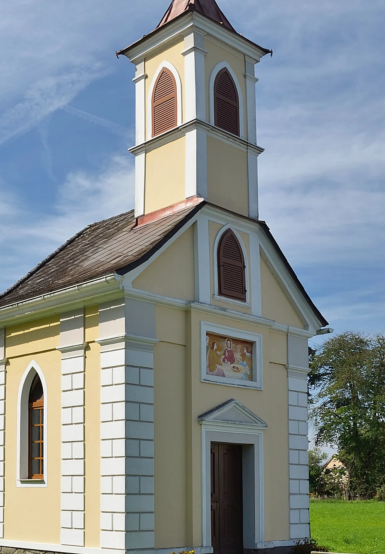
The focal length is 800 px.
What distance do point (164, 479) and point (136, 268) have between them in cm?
378

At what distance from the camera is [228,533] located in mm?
16102

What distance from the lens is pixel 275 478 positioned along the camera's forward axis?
17.0m

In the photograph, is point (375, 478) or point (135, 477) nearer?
point (135, 477)

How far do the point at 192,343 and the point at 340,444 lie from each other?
39.0 meters

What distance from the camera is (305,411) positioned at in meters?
18.1

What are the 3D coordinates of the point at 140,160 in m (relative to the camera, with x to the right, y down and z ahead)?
(-1.17, -2.60, 17.87)

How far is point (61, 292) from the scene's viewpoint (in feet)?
49.0

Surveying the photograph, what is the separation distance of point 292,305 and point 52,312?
567 centimetres

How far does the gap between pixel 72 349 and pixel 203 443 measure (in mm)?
3018

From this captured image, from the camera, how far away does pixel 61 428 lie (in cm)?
1524

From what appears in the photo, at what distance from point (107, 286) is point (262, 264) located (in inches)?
187

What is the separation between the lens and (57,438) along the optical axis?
1537 centimetres

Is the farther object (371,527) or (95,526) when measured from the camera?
(371,527)

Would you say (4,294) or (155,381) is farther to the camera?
(4,294)

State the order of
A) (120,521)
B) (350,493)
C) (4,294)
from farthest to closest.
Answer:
(350,493)
(4,294)
(120,521)

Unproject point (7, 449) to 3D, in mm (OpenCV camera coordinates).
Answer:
(-3897, 3615, 16926)

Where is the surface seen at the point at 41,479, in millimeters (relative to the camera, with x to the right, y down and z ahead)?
(-2964, 3962, 15825)

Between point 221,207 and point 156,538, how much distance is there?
6.51 metres

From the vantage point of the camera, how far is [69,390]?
15122 mm

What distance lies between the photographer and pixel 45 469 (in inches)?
614

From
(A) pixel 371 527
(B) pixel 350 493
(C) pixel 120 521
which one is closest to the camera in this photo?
(C) pixel 120 521

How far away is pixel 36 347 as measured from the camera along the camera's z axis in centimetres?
1633
